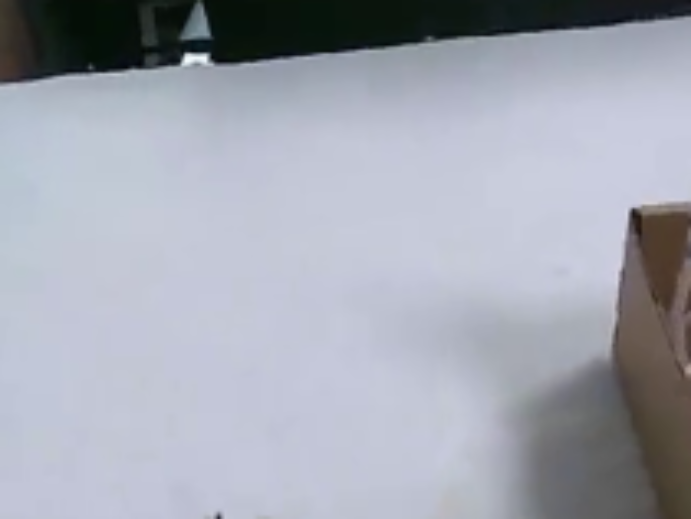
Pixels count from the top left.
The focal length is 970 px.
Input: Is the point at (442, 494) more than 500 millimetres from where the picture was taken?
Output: no
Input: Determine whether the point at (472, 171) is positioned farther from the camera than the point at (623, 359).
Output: yes
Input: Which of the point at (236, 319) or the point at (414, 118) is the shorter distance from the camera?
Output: point at (236, 319)
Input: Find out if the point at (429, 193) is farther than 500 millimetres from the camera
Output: no
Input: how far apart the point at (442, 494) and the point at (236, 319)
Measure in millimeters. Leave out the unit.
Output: 79
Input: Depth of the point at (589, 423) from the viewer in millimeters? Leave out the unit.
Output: 236
